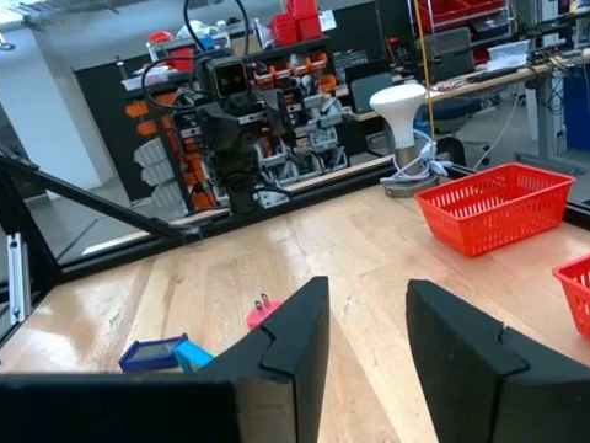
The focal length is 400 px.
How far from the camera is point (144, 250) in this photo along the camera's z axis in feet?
2.429

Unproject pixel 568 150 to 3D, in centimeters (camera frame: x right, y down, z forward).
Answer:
(216.0, -56.0, 296.5)

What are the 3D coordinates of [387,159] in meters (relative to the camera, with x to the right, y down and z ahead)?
(0.206, -0.137, 0.867)

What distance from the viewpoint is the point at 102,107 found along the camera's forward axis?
14.250 feet

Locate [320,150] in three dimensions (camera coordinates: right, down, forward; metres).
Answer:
(0.156, -0.424, 2.393)

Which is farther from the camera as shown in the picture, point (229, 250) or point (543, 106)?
point (543, 106)

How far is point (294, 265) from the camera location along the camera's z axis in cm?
54.8

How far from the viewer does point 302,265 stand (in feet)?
1.773

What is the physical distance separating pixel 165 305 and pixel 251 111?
0.943 feet

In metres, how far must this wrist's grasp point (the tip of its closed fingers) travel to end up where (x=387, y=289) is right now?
0.333

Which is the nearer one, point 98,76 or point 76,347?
point 76,347

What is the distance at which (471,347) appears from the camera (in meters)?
0.064

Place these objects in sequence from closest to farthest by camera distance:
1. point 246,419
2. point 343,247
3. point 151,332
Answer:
point 246,419
point 151,332
point 343,247

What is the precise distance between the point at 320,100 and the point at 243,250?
6.174 ft

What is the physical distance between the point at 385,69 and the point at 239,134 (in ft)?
6.626

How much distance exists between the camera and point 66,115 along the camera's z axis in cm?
456.7

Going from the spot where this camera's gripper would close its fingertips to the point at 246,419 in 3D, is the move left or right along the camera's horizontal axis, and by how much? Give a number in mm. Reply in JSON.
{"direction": "left", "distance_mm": 24}

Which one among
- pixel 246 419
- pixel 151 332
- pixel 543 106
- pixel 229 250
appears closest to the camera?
pixel 246 419

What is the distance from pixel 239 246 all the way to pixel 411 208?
0.287m

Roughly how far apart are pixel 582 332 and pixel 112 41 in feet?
16.703

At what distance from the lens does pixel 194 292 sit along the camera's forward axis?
55.4cm

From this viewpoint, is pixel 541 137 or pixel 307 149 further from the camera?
pixel 541 137

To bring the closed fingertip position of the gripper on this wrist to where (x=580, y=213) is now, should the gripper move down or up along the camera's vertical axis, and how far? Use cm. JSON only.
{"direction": "up", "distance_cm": 2.9}

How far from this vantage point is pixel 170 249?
748 millimetres

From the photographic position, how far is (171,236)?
2.454 ft

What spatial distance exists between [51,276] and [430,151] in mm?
696

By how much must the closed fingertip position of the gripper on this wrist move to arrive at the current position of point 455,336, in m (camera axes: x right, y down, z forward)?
(0.010, 0.001, -0.038)
